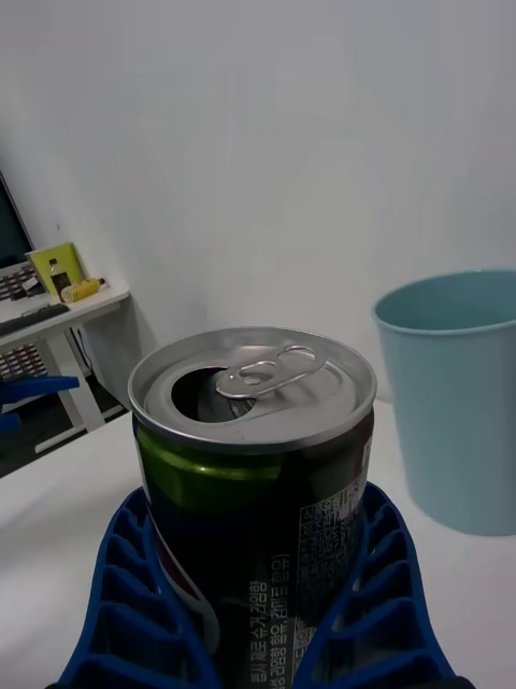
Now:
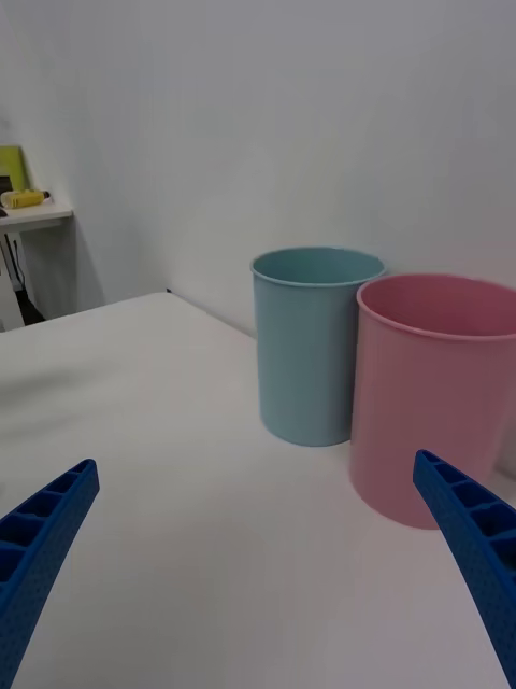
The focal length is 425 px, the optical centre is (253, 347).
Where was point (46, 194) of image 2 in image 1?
[102, 281]
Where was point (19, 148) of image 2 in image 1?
[71, 244]
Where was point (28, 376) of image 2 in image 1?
[119, 484]
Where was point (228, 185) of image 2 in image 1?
[298, 229]
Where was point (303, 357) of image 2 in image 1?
[474, 423]
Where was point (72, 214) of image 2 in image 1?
[129, 295]
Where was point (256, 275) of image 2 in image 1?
[386, 327]
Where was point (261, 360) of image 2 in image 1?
[406, 430]
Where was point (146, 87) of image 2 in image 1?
[187, 152]
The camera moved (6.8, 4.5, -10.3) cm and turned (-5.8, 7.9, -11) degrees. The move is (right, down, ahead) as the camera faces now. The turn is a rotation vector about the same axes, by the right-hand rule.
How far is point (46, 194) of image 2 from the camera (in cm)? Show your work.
Same point in image 1: (102, 281)
Lens distortion: small
Without the rotation = (102, 281) rotated by (5.8, -7.9, 11) degrees = (49, 195)
Parallax in x = 49 - 46 = 3 px, too small to triangulate
Depth by eye ≈ 180.8 cm
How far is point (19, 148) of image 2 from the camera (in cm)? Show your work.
Same point in image 1: (71, 244)
Lens distortion: small
Without the rotation = (71, 244) rotated by (5.8, -7.9, 11) degrees = (20, 145)
Parallax in y = 145 - 148 = -3 px, too small to triangulate
Depth by eye ≈ 194.5 cm
